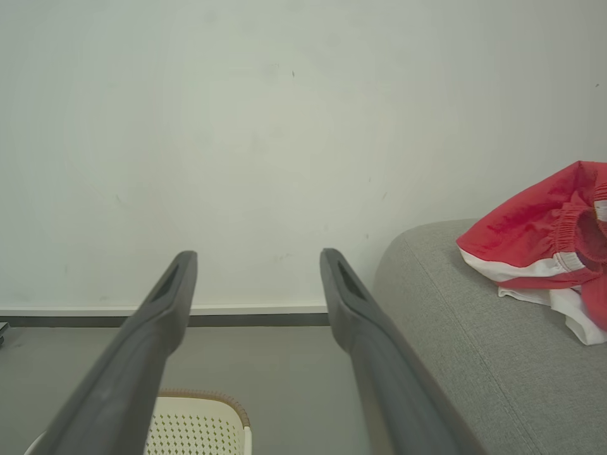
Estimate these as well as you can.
The range from the camera to point [275, 19] is 543 mm.
Between point [31, 112] and point [201, 238], the distance is 426 mm.
The depth of point [242, 108] is 591 mm.
